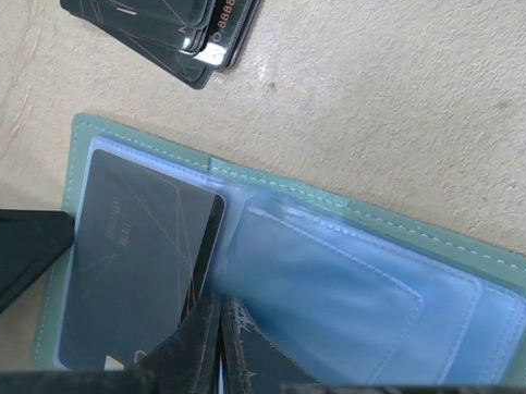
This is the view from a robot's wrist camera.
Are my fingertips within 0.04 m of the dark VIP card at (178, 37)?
No.
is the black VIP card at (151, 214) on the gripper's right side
No.
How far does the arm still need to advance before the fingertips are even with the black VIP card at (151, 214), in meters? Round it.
About 0.03 m.
